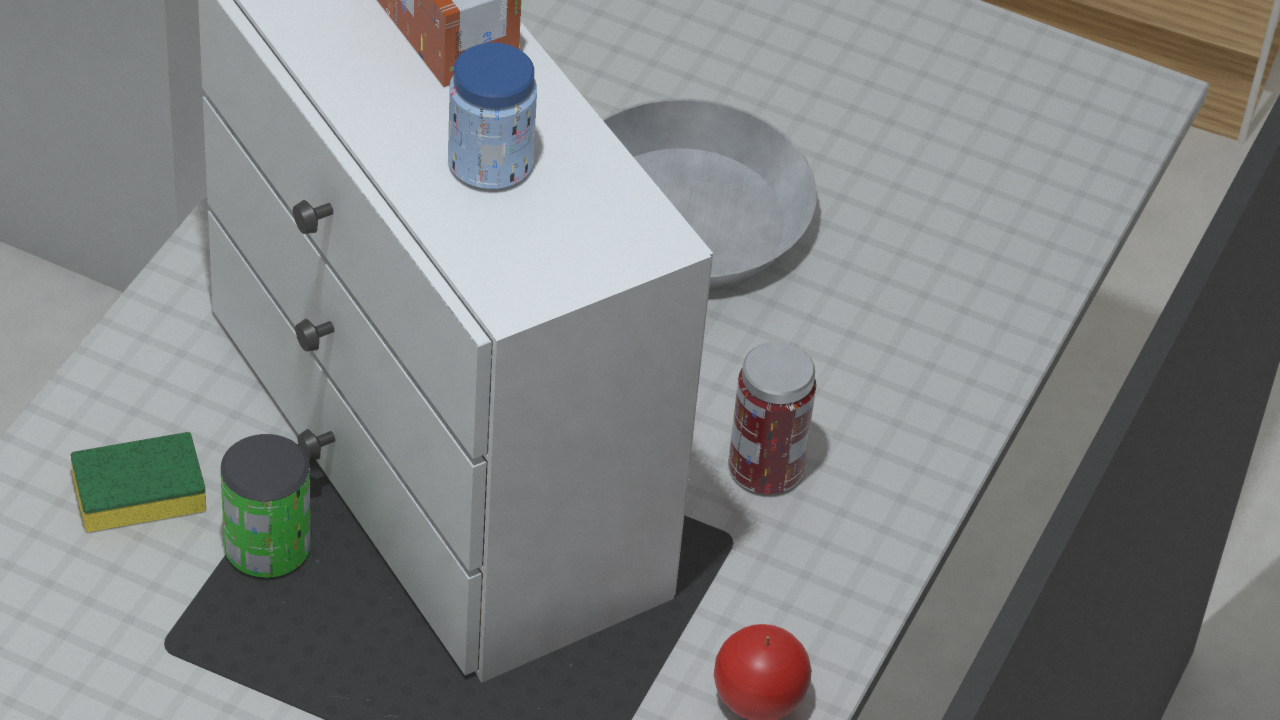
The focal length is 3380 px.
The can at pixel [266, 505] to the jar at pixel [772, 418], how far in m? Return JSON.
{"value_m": 0.44}
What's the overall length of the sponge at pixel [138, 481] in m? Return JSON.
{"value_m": 0.11}
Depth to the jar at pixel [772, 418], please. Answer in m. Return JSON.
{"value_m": 2.91}
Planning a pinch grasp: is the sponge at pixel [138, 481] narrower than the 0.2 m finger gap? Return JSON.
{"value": true}
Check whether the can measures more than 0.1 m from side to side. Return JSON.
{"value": false}
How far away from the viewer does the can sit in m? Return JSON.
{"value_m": 2.81}
